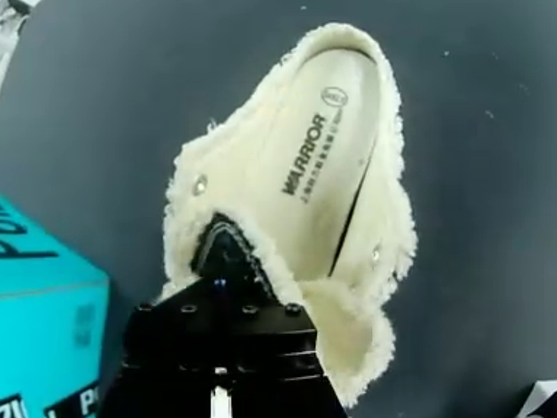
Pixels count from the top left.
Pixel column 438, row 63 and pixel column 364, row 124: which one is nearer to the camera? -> pixel column 364, row 124
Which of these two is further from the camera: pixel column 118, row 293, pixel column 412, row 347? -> pixel column 118, row 293
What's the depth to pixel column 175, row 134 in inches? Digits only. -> 9.3
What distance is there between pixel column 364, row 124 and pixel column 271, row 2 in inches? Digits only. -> 6.1
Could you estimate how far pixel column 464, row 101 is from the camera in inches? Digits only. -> 7.1
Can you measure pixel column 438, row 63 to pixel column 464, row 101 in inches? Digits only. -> 1.3
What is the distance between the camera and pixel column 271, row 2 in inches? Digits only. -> 8.6
